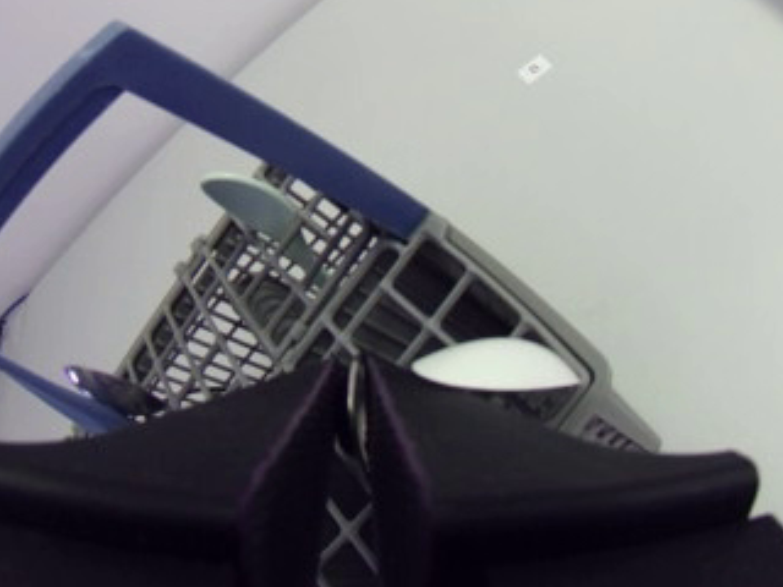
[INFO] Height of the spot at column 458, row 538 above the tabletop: 0.183 m.
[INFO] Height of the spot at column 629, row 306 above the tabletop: 0.000 m.
